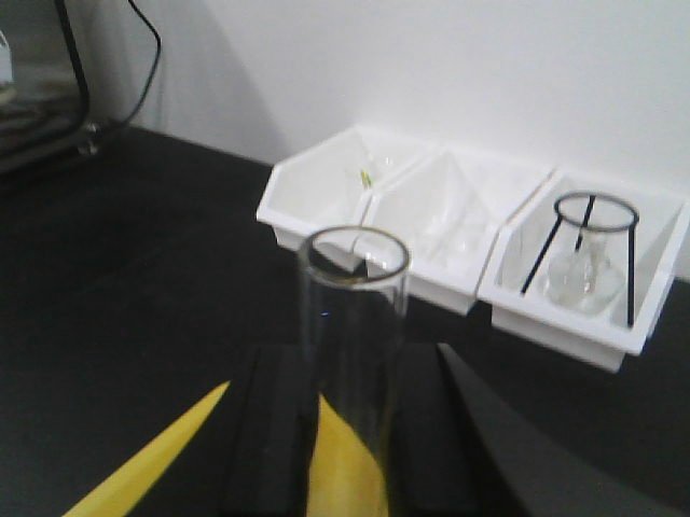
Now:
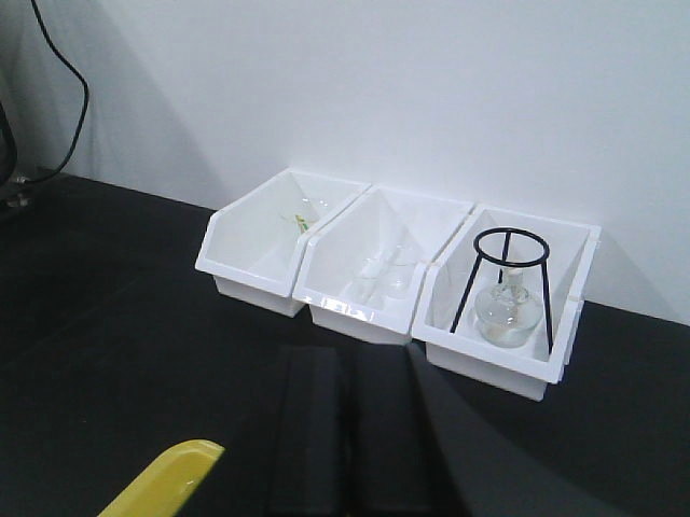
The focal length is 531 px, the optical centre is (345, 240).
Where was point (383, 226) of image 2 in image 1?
[450, 188]
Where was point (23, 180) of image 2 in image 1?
[93, 128]
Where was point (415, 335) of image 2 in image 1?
[482, 296]
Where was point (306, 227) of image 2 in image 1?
[370, 185]
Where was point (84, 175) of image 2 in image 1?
[152, 127]
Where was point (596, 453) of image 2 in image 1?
[676, 434]
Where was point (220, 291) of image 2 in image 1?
[279, 243]
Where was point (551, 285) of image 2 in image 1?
[636, 255]
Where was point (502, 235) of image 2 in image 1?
[586, 199]
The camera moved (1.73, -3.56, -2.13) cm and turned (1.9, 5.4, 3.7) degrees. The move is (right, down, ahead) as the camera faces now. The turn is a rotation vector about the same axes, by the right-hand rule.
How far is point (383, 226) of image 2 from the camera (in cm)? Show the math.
In image 1: (450, 188)
Lens distortion: small
Corrected for the turn = (450, 188) rotated by (-1.9, -5.4, -3.7) degrees = (396, 201)
Shift in y = 201 - 226 = -25 px
Pixels from centre = 201 - 240 = -39 px
Depth = (focal length × move down - pixels from centre × move ahead) / shift = (531 × (-3.56) - (-39) × (-2.13)) / (-25) = (-1890.36 - 83.07) / (-25) = -1973.43 / (-25) = 78.9 cm
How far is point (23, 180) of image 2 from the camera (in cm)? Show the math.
In image 1: (93, 128)
Lens distortion: small
Corrected for the turn = (93, 128) rotated by (-1.9, -5.4, -3.7) degrees = (24, 160)
Shift in y = 160 - 180 = -20 px
Pixels from centre = 160 - 240 = -80 px
Depth = (focal length × move down - pixels from centre × move ahead) / shift = (531 × (-3.56) - (-80) × (-2.13)) / (-20) = (-1890.36 - 170.4) / (-20) = -2060.76 / (-20) = 103.0 cm
